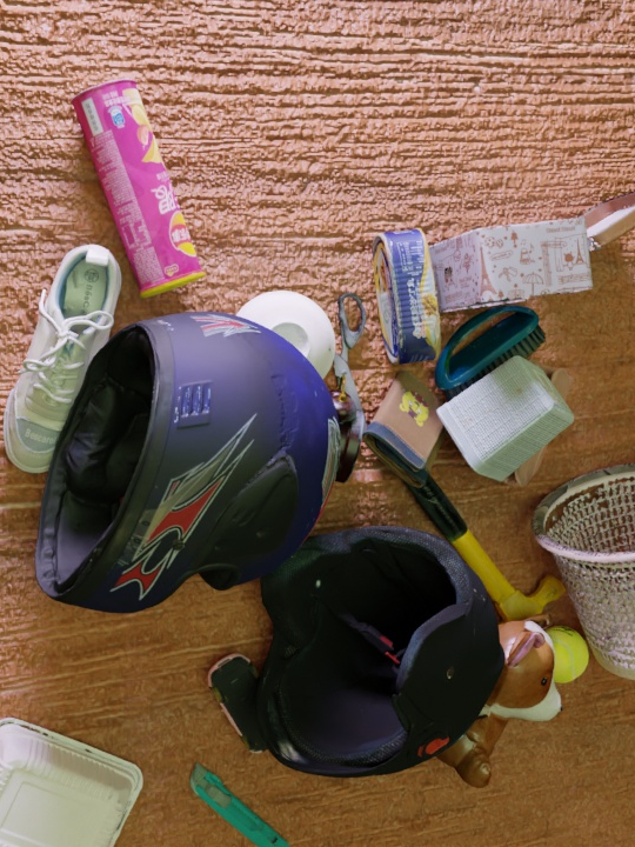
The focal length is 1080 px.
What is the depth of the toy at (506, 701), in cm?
120.5
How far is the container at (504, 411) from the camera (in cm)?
118.2
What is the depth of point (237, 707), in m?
1.157
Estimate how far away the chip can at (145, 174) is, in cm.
110.7
